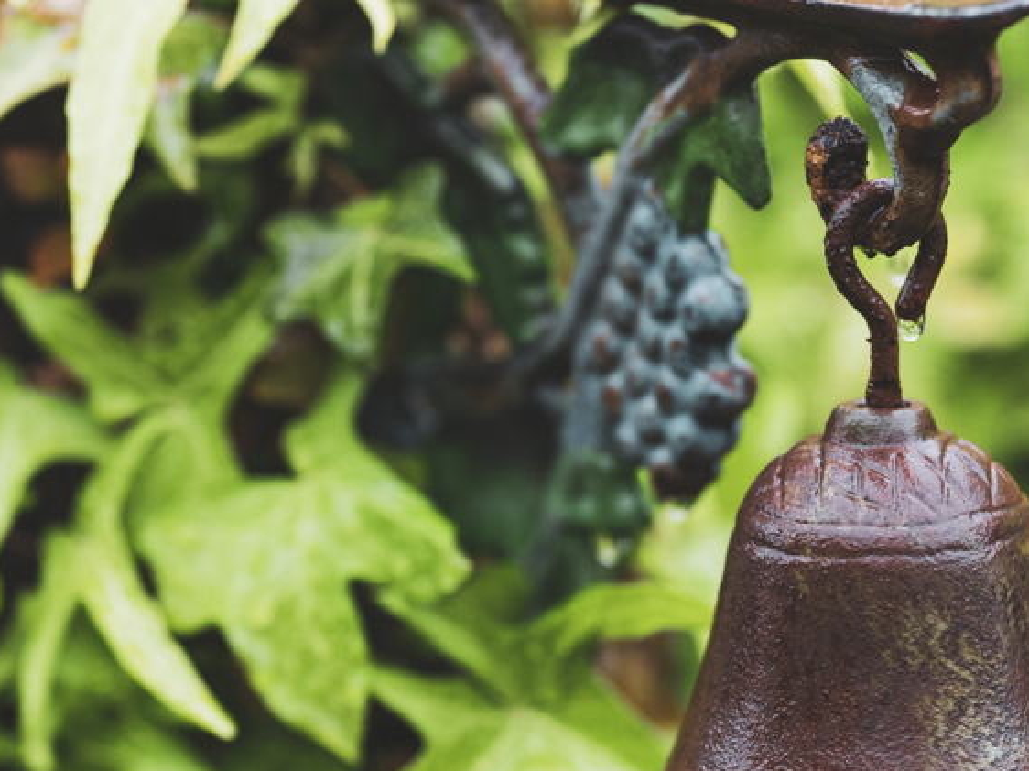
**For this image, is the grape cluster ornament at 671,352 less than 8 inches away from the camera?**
no

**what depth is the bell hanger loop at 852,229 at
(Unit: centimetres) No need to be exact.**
40 centimetres

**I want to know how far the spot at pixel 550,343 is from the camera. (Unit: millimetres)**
532 millimetres

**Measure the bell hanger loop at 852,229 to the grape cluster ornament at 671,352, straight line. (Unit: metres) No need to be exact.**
0.08 metres

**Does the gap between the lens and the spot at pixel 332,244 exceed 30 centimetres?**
yes

